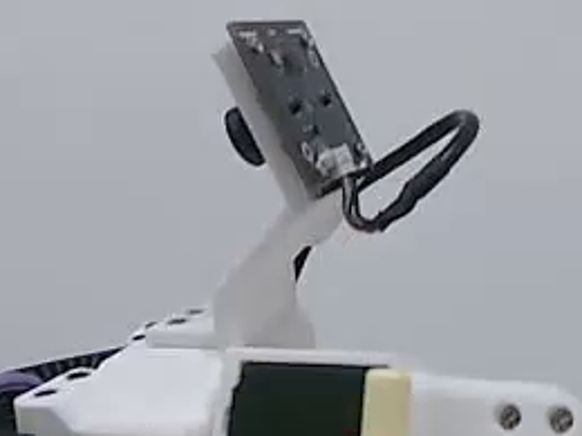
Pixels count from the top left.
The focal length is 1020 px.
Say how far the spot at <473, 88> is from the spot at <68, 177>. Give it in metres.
0.344
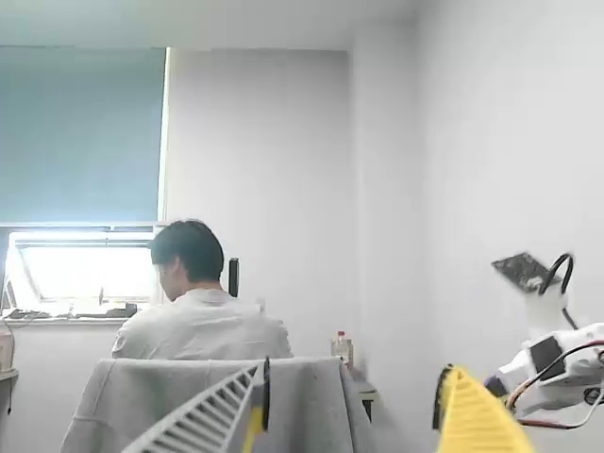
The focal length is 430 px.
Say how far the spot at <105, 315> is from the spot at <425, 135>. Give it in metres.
1.822
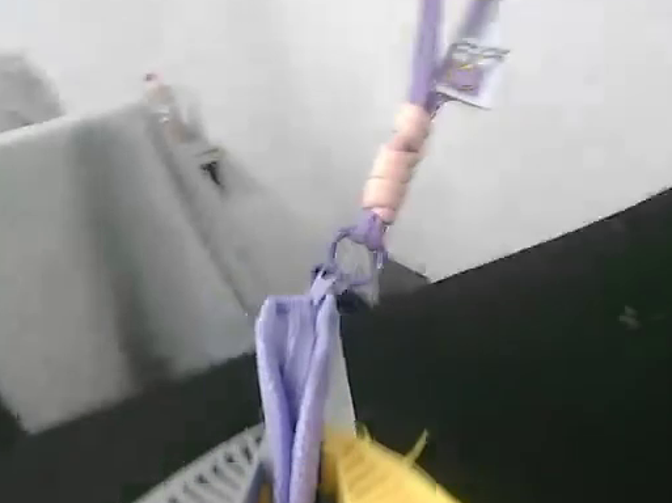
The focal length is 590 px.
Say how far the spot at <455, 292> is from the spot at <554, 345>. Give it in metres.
0.098
